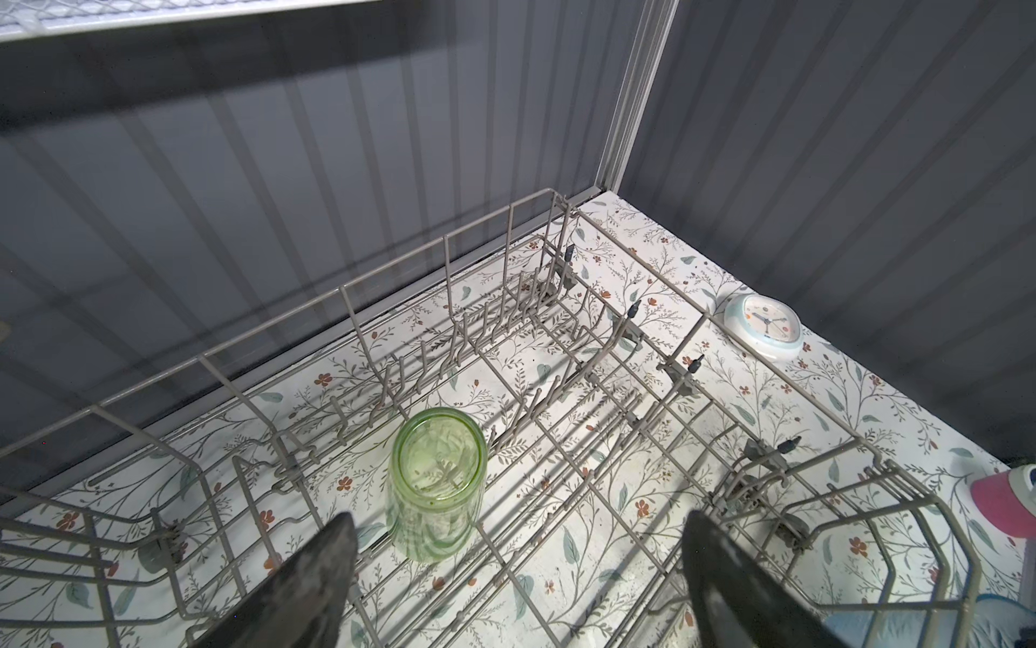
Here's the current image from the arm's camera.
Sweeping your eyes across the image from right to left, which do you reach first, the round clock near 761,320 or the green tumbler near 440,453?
the round clock

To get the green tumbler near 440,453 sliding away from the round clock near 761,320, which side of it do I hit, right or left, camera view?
right

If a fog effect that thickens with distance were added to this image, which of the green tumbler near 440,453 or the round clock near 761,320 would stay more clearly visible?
the green tumbler

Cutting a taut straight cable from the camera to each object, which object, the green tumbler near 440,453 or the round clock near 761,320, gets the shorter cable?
the green tumbler

